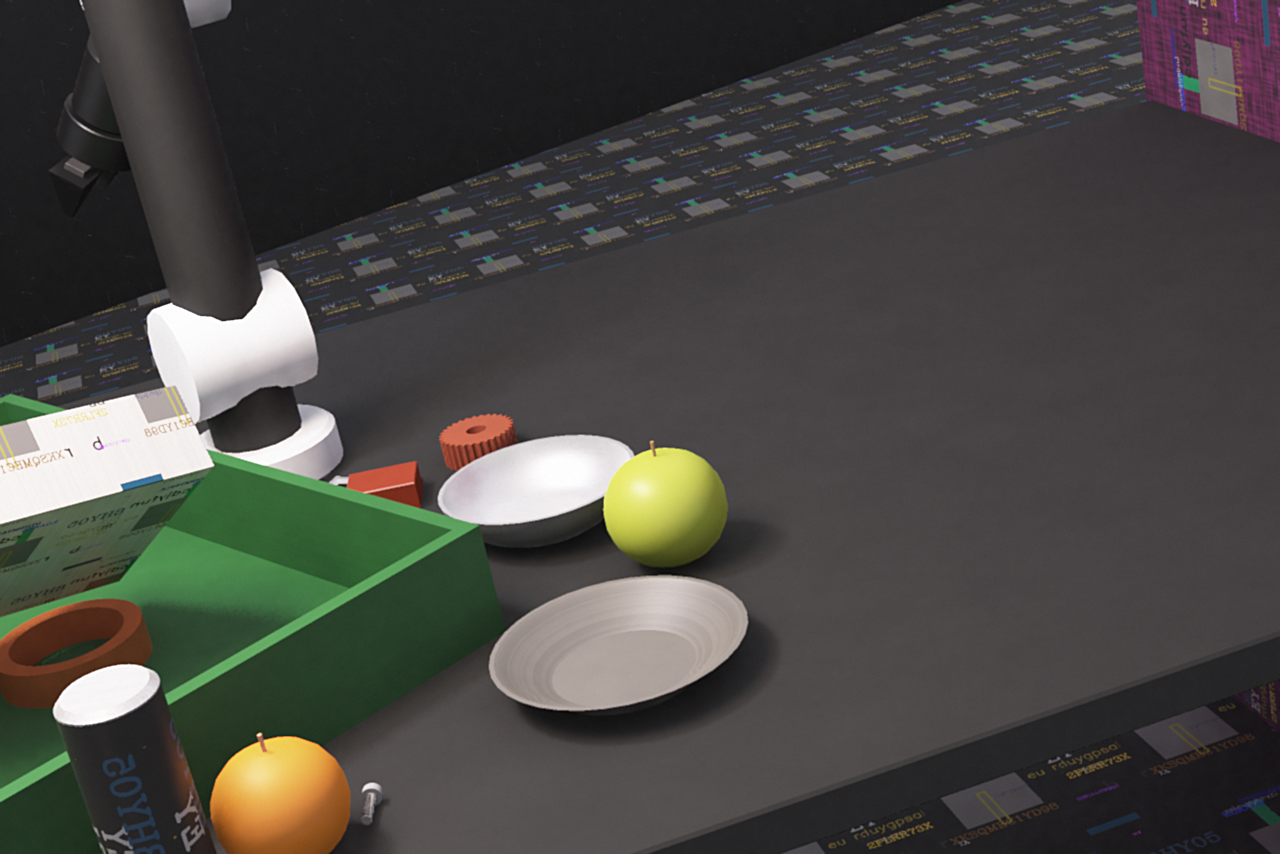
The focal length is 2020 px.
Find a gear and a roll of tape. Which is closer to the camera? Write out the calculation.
Gear: at (476, 439), depth ≈ 151.2 cm
Roll of tape: at (64, 633), depth ≈ 135.7 cm
Compare the depths: 135.7 < 151.2
Closer: roll of tape
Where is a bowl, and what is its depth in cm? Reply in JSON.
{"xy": [535, 489], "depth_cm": 143.6}
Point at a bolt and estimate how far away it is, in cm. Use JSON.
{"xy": [370, 801], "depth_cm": 109.4}
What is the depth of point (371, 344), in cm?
183.2
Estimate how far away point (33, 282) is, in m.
4.50
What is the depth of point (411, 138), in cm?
494.5
